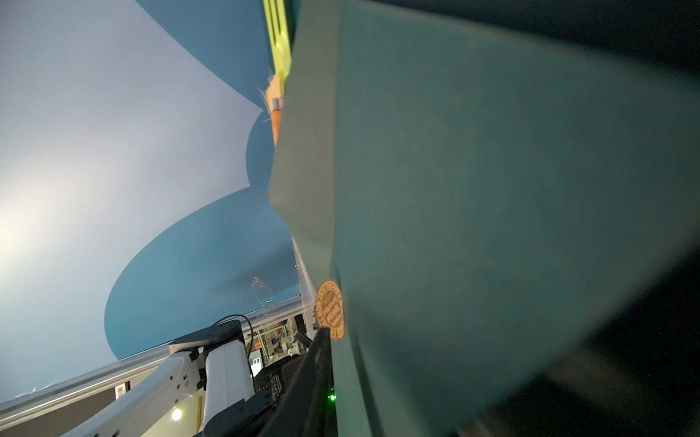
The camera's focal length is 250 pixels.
(1) How far away along the pointing direction is the gold seal near (336, 321) from the gripper fingertips?
Solution: approximately 18 mm
(2) teleop check: sideways distance from claw to the gold seal near (336, 321)?
Solution: left: 7 mm
